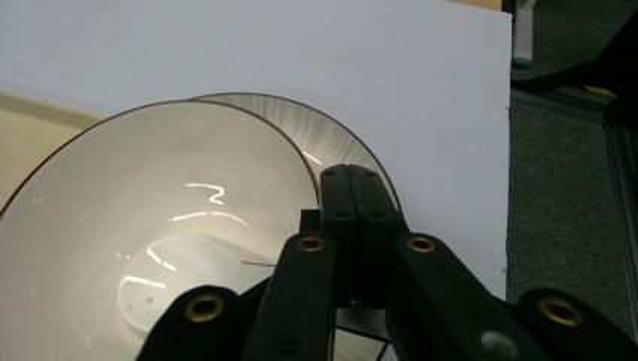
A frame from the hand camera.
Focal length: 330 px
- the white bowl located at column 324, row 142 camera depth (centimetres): 19.2
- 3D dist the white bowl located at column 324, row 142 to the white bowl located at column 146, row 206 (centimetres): 9.9
